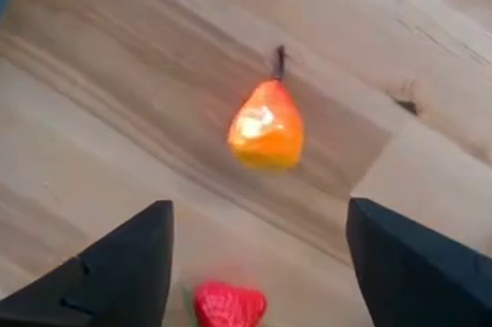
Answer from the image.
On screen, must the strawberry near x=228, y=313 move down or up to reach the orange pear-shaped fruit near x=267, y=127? Up.
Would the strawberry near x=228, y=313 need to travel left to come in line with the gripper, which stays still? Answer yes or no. No.
